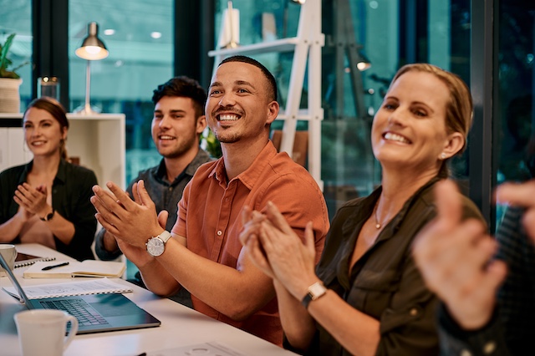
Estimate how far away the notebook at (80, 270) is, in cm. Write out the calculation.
Edge pixels: (25, 270), (125, 269)
True span ≈ 29.1 cm
Span in the image = √((125 − 25)² + (270 − 269)²) = 100 px
Focal length ≈ 740 px
Depth = focal length × true span ÷ span in the image = 740 × 29.1 ÷ 100 = 215.3 cm
